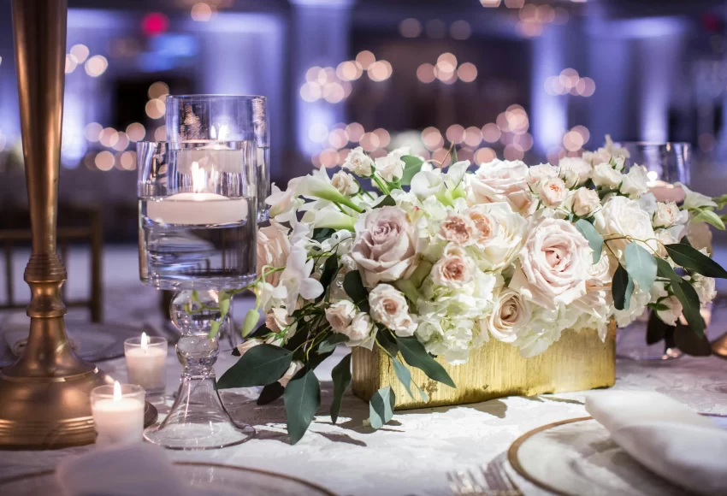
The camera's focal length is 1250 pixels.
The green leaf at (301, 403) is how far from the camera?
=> Around 115.5 cm.
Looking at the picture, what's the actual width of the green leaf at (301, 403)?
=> 3.4 cm or so.
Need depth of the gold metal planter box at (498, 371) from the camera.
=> It's about 131.8 cm away.
